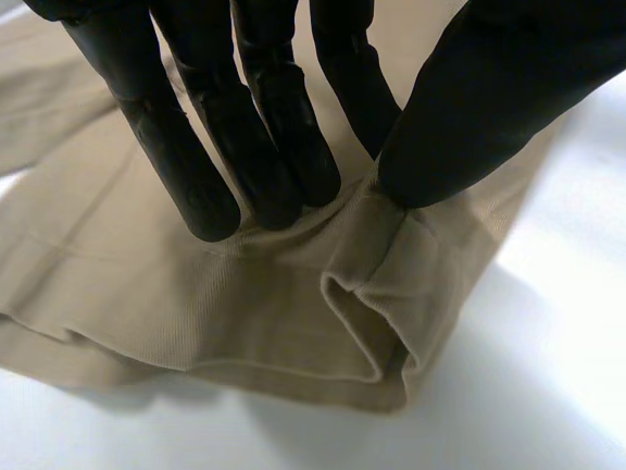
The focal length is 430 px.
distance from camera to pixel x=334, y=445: 199 mm
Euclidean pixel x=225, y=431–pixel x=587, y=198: 222 mm
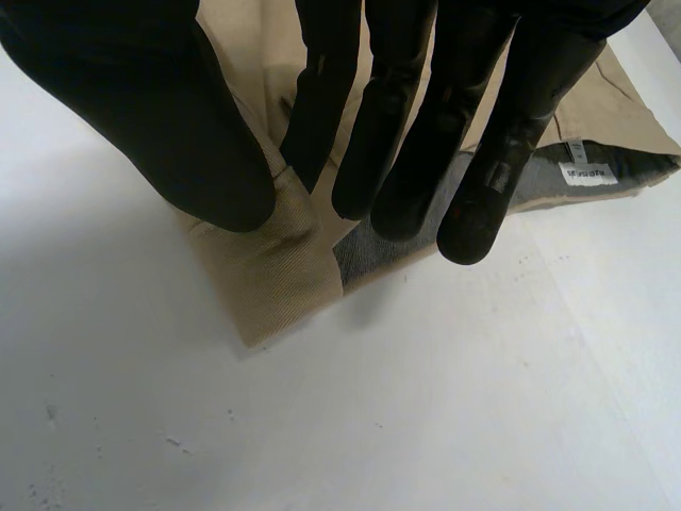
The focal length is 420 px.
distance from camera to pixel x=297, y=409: 133 mm
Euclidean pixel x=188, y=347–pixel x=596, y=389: 202 mm
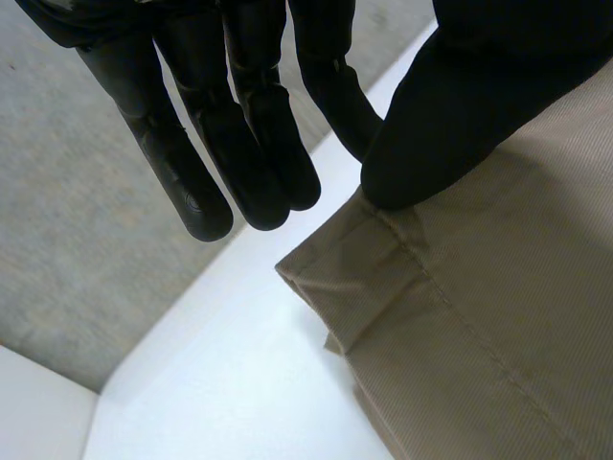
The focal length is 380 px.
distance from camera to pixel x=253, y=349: 356 mm
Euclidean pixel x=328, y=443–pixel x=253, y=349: 144 mm
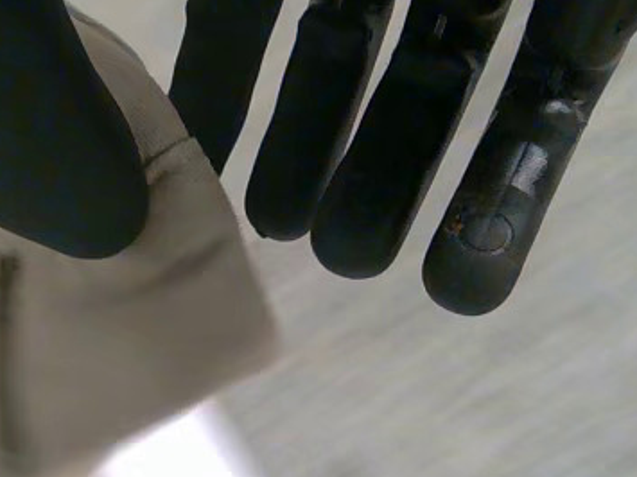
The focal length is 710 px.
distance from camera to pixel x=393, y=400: 540 mm
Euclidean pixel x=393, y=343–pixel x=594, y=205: 176 mm
